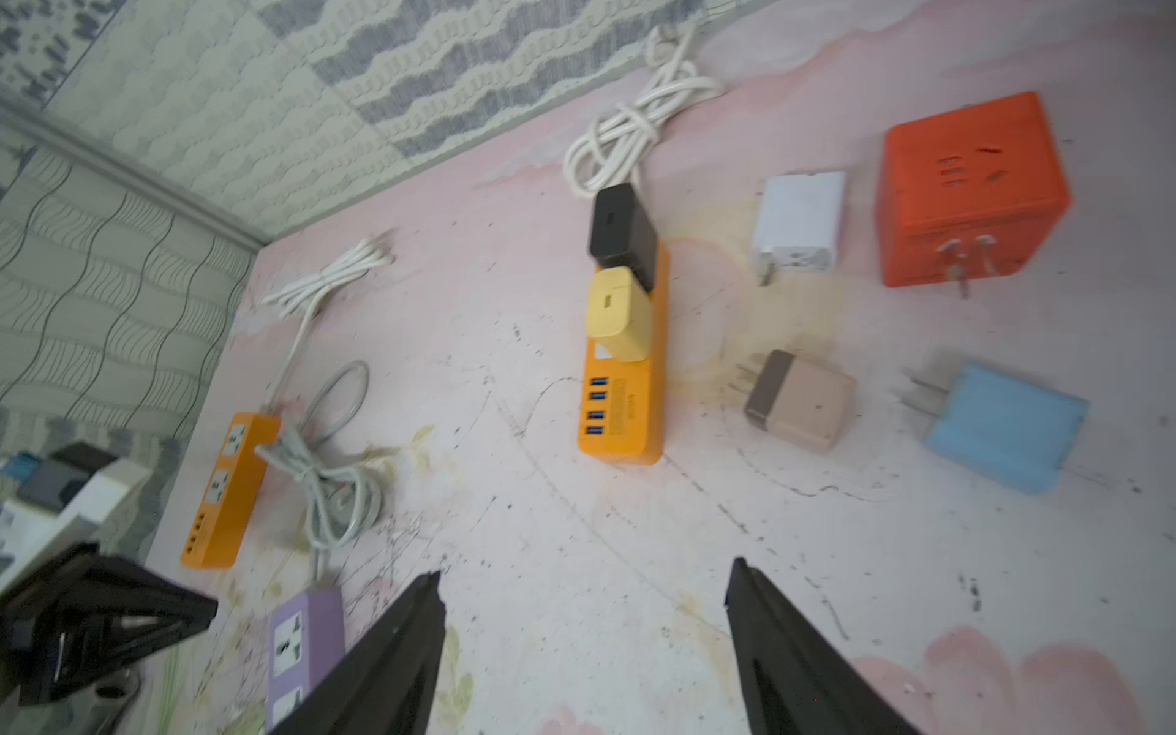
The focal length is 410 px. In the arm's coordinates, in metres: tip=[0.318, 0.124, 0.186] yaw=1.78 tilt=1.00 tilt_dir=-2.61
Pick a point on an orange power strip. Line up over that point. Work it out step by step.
Orange power strip: pixel (626, 388)
Going straight down, the gripper lands at: (720, 589)
Gap right in the picture ~ -0.038 m
Gap up in the picture ~ 0.109 m
Picture right, in the arm's axes = (cos(yaw), sin(yaw)) = (cos(1.78), sin(1.78)) = (-0.208, 0.978)
Picture up, in the arm's axes = (-sin(yaw), cos(yaw)) = (-0.978, -0.208)
Move = gap right * picture right + gap up * picture up = -0.038 * (-0.208, 0.978) + 0.109 * (-0.978, -0.208) = (-0.099, -0.060) m
New position = tip + move = (0.318, 0.124) + (-0.099, -0.060) = (0.219, 0.064) m
Distance to move = sqrt((-0.099)**2 + (-0.060)**2) = 0.116 m
Lined up before the move (within 0.02 m)? 0.116 >= 0.02, so no
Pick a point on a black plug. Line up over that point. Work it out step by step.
Black plug: pixel (622, 231)
Going straight down, the gripper lands at: (720, 589)
Gap right in the picture ~ -0.016 m
Gap up in the picture ~ 0.179 m
Picture right, in the arm's axes = (cos(yaw), sin(yaw)) = (cos(1.78), sin(1.78)) = (-0.208, 0.978)
Picture up, in the arm's axes = (-sin(yaw), cos(yaw)) = (-0.978, -0.208)
Move = gap right * picture right + gap up * picture up = -0.016 * (-0.208, 0.978) + 0.179 * (-0.978, -0.208) = (-0.172, -0.053) m
New position = tip + move = (0.318, 0.124) + (-0.172, -0.053) = (0.146, 0.071) m
Distance to move = sqrt((-0.172)**2 + (-0.053)**2) = 0.180 m
Lined up before the move (within 0.02 m)? 0.180 >= 0.02, so no
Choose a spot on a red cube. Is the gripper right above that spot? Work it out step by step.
Red cube: pixel (969, 190)
Going straight down, the gripper lands at: (720, 589)
Gap right in the picture ~ 0.146 m
Gap up in the picture ~ 0.154 m
Picture right, in the arm's axes = (cos(yaw), sin(yaw)) = (cos(1.78), sin(1.78)) = (-0.208, 0.978)
Picture up, in the arm's axes = (-sin(yaw), cos(yaw)) = (-0.978, -0.208)
Move = gap right * picture right + gap up * picture up = 0.146 * (-0.208, 0.978) + 0.154 * (-0.978, -0.208) = (-0.181, 0.111) m
New position = tip + move = (0.318, 0.124) + (-0.181, 0.111) = (0.137, 0.235) m
Distance to move = sqrt((-0.181)**2 + 0.111**2) = 0.212 m
Lined up (within 0.02 m)? 0.212 >= 0.02, so no
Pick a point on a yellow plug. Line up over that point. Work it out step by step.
Yellow plug: pixel (620, 311)
Going straight down, the gripper lands at: (720, 589)
Gap right in the picture ~ -0.024 m
Gap up in the picture ~ 0.135 m
Picture right, in the arm's axes = (cos(yaw), sin(yaw)) = (cos(1.78), sin(1.78)) = (-0.208, 0.978)
Picture up, in the arm's axes = (-sin(yaw), cos(yaw)) = (-0.978, -0.208)
Move = gap right * picture right + gap up * picture up = -0.024 * (-0.208, 0.978) + 0.135 * (-0.978, -0.208) = (-0.127, -0.052) m
New position = tip + move = (0.318, 0.124) + (-0.127, -0.052) = (0.191, 0.072) m
Distance to move = sqrt((-0.127)**2 + (-0.052)**2) = 0.137 m
Lined up before the move (within 0.02 m)? 0.137 >= 0.02, so no
